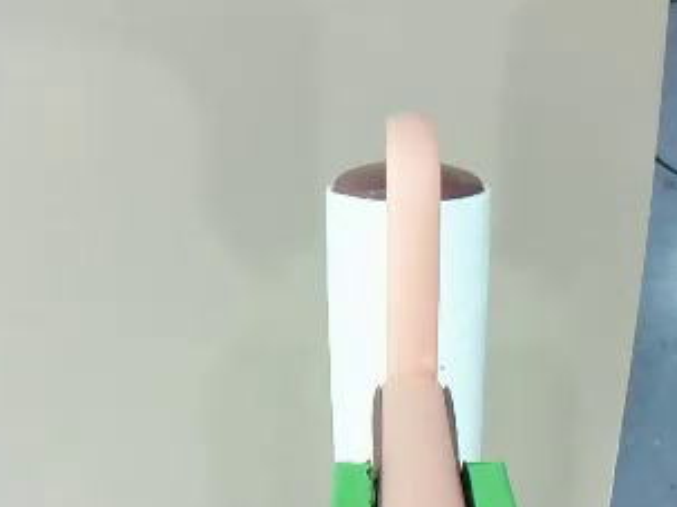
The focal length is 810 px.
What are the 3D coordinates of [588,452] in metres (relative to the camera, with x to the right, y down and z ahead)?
(0.119, 0.095, 0.368)

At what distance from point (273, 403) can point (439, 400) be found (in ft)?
0.80

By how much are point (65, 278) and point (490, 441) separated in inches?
8.93

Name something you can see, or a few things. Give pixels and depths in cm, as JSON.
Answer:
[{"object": "table", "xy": [61, 101], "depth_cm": 38.1}, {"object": "white roller", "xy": [463, 302], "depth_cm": 20.1}]

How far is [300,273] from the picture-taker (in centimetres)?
37.6

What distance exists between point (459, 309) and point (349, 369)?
31 millimetres

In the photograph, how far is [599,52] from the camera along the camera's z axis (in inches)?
13.06

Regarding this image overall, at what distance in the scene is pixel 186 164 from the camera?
1.231ft

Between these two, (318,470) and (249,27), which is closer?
(249,27)

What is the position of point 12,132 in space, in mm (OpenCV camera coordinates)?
(-167, -63, 389)

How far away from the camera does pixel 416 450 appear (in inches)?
5.52

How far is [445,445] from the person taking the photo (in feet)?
0.47

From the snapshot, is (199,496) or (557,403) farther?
(199,496)

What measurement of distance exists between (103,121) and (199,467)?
180mm

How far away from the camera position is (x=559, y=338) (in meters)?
0.36

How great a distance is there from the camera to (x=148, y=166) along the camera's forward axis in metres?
0.38

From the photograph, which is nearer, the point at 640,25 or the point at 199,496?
the point at 640,25

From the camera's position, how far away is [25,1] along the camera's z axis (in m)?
0.37
